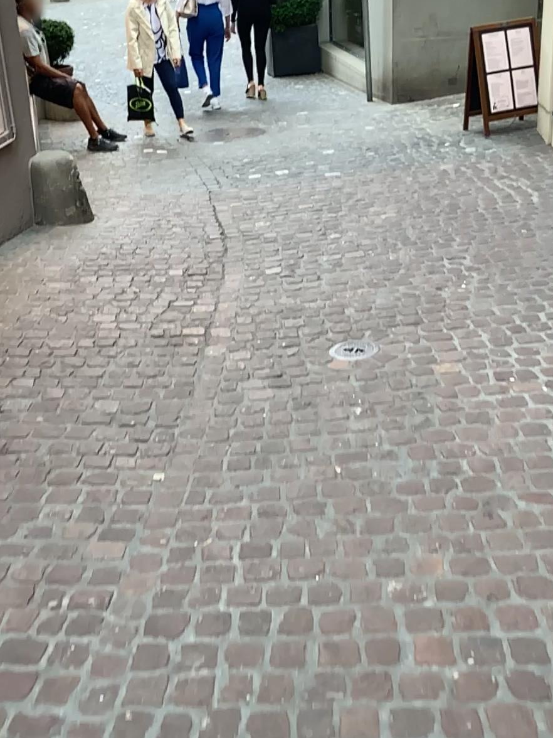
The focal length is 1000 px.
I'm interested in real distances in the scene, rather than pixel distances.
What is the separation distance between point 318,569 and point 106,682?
2.10 feet

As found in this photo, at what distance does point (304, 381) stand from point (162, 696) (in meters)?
1.75

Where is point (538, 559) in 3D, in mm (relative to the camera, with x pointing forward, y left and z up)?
(2627, -684, -496)

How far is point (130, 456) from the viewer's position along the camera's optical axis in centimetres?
334

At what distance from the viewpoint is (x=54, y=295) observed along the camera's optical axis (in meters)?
4.85

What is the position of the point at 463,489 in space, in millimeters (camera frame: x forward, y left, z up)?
(2990, -557, -357)

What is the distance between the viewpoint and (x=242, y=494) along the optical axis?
10.1 feet

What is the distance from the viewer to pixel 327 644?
7.79 ft

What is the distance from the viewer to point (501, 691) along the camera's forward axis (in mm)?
2185

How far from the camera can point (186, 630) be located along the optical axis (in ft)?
8.09

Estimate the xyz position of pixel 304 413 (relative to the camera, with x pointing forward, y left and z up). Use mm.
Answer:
(3559, -98, -159)

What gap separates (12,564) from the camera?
276cm

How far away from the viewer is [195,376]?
393 cm

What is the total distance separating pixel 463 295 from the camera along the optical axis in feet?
14.9
